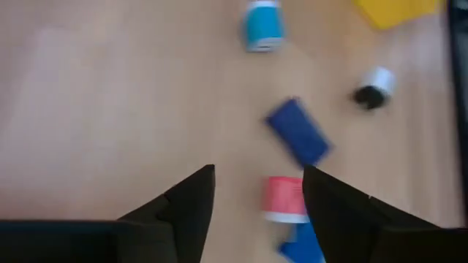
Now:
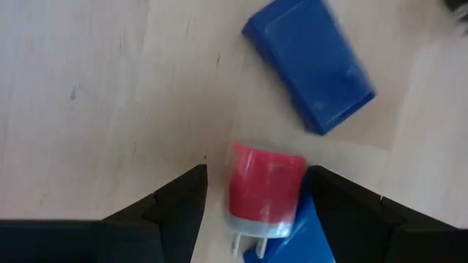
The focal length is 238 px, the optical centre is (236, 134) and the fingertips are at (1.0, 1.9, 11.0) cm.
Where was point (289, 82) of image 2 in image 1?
[289, 143]
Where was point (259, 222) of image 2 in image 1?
[284, 213]
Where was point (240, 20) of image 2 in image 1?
[257, 116]
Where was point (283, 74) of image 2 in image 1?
[286, 139]
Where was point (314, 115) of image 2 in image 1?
[305, 159]
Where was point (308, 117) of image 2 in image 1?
[301, 161]
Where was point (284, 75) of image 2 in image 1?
[287, 140]
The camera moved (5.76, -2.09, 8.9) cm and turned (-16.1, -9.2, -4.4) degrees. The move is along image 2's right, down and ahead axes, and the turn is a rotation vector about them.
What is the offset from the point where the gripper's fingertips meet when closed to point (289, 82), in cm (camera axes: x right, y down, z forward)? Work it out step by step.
Same point in image 1: (289, 143)
Lens distortion: small
Corrected for the turn = (289, 143) rotated by (16.1, 9.2, 4.4) degrees = (335, 80)
Disparity in x = 335 - 289 = 46 px
Pixels from centre = 335 - 236 = 99 px
Depth = (focal length · move right - pixels from centre · move ahead) / disparity = (238 · 5.76 - 99 · 8.9) / 46 = (1370.88 - 881.1) / 46 = 489.78 / 46 = 10.6 cm
Right of the camera = (x - centre x) · depth / focal length = (289 - 236) · 10.6 / 238 = 2.4 cm
Down from the camera = (y - centre y) · depth / focal length = (82 - 134) · 10.6 / 238 = -2.3 cm
From the fingertips = (right, down, depth) - fingertips = (2.4, -2.3, 10.6) - (1.0, 1.9, 11.0) = (1.4, -4.2, -0.4) cm
Is that point where the fingertips would close? no
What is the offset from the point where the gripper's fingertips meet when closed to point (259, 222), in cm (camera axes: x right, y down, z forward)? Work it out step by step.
Same point in image 1: (284, 213)
Lens distortion: small
Corrected for the turn = (284, 213) rotated by (16.1, 9.2, 4.4) degrees = (318, 150)
Disparity in y = 150 - 222 = -72 px
Pixels from centre = 150 - 134 = 16 px
Depth = (focal length · move down - pixels from centre · move ahead) / disparity = (238 · (-2.09) - 16 · 8.9) / (-72) = (-497.42 - 142.4) / (-72) = -639.82 / (-72) = 8.9 cm
Right of the camera = (x - centre x) · depth / focal length = (259 - 236) · 8.9 / 238 = 0.9 cm
Down from the camera = (y - centre y) · depth / focal length = (222 - 134) · 8.9 / 238 = 3.3 cm
From the fingertips = (right, down, depth) - fingertips = (0.9, 3.3, 8.9) - (1.0, 1.9, 11.0) = (-0.1, 1.4, -2.1) cm
Is that point where the fingertips would close? yes
